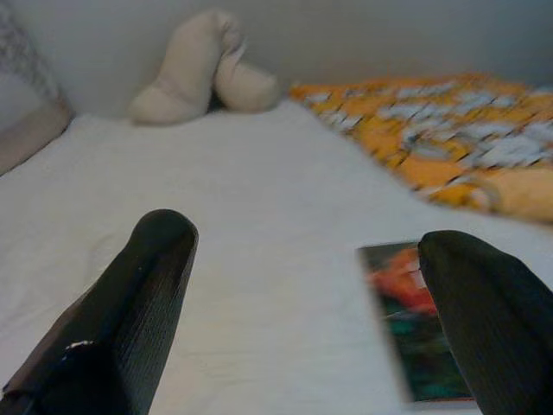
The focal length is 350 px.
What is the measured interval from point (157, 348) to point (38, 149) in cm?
108.4

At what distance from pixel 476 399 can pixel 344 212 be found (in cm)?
47.9

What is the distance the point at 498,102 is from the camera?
100.4 centimetres

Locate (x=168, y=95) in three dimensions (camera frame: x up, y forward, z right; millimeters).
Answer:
(345, 1059, -329)

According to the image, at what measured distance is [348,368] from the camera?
0.315 m

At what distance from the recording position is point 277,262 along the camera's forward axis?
0.454 metres

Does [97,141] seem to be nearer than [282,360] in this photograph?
No

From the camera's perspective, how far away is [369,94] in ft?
3.884

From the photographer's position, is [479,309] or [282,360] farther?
[282,360]

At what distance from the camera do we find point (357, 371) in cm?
31.2

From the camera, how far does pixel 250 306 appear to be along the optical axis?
390mm

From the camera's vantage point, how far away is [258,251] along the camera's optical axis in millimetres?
479

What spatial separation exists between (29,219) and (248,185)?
0.379 meters

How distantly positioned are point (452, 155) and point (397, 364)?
49.2 centimetres

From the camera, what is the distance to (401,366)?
0.311 metres

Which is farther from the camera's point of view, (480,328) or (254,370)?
(254,370)

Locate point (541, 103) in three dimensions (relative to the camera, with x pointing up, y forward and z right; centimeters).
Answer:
(29.2, 95.5, 71.5)
